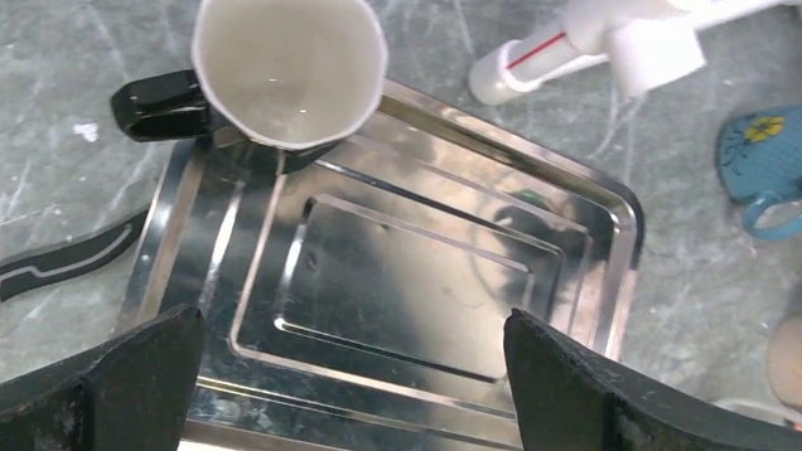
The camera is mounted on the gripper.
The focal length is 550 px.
If the camera pans right, will the blue mug at (784, 144) drift toward the middle of the frame? Format: JSON
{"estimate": "yes"}

Would turning the camera left swing it away from or toward the blue mug at (784, 144)? Format: JSON
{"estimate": "away from"}

